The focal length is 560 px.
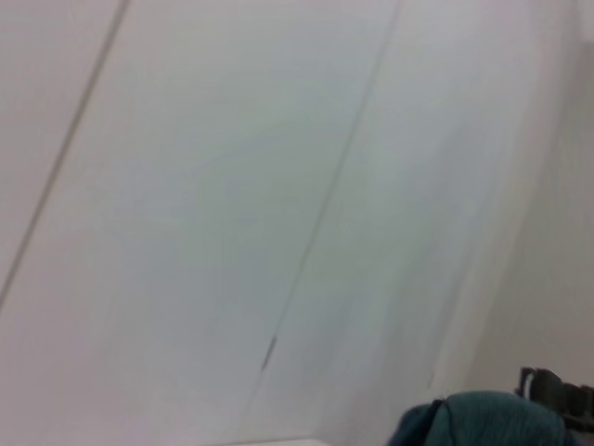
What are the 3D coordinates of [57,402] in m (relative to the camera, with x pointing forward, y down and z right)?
(0.480, 0.149, -0.197)

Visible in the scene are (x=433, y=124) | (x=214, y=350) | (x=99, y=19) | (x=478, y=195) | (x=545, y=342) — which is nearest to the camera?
(x=99, y=19)

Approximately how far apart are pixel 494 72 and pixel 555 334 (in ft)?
2.416

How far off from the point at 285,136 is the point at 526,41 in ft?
2.527

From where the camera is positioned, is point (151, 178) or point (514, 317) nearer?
point (151, 178)

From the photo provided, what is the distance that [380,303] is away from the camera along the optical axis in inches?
36.61

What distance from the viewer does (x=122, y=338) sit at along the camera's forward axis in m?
0.515

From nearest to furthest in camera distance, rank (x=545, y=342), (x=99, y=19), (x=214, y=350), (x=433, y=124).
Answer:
(x=99, y=19) < (x=214, y=350) < (x=433, y=124) < (x=545, y=342)

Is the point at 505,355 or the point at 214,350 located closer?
the point at 214,350

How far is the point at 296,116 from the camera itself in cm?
62.5

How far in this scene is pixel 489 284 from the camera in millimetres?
1413

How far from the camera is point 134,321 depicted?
1.699 feet

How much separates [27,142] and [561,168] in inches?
57.97

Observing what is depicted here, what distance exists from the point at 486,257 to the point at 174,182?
39.32 inches

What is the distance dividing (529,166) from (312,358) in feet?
2.910

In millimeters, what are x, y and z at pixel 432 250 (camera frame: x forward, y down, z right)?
(1049, 46, 262)

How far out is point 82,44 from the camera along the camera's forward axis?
0.415 meters

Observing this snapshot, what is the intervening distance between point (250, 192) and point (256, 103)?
0.093m

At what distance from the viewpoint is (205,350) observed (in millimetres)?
613

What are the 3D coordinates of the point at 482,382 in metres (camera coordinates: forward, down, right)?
(1.467, 0.404, 0.491)

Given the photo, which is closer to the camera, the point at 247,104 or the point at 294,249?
the point at 247,104

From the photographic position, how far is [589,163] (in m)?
1.527

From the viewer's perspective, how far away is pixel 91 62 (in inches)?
16.72
